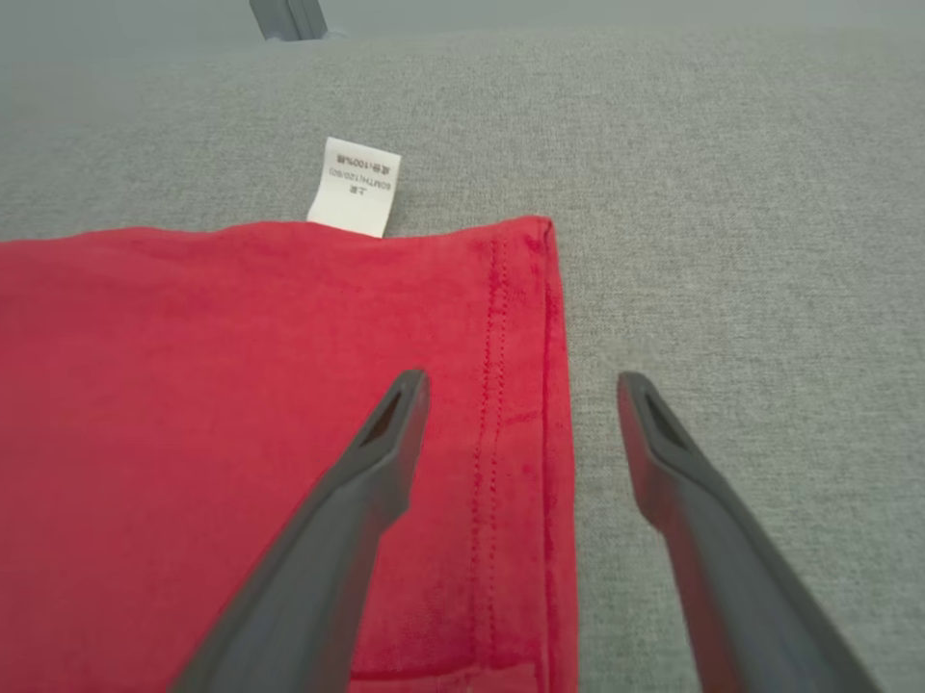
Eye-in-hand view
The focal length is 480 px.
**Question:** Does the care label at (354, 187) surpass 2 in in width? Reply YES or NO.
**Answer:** NO

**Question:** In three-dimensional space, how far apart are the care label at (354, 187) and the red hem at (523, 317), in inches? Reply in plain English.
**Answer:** Taking depth into account, the care label at (354, 187) and the red hem at (523, 317) are 3.1 in apart.

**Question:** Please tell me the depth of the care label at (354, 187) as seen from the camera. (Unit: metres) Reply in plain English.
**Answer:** The care label at (354, 187) sits 0.167 m from the camera.

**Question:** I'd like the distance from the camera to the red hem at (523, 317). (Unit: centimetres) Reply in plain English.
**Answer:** The distance from the camera to the red hem at (523, 317) is 14.8 cm.

